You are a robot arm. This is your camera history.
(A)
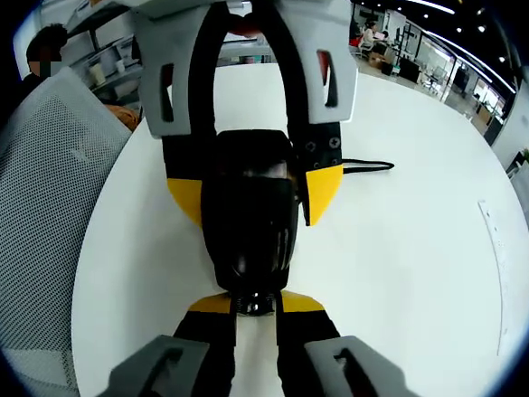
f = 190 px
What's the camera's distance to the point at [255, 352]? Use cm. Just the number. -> 9.6
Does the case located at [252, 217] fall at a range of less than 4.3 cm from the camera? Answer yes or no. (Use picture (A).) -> no
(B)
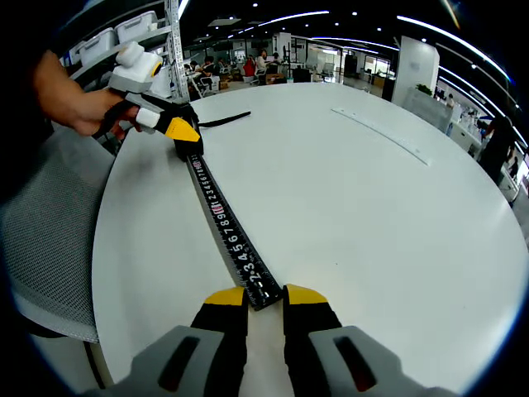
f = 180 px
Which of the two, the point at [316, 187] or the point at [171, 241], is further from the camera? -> point at [316, 187]
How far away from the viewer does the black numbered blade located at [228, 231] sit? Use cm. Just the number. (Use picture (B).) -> 14.7
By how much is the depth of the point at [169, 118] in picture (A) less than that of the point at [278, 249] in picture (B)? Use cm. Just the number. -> 7.2
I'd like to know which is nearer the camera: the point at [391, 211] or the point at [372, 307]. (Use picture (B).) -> point at [372, 307]
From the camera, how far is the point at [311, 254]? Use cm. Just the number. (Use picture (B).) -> 14.3
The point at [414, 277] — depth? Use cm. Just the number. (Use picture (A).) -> 12.0
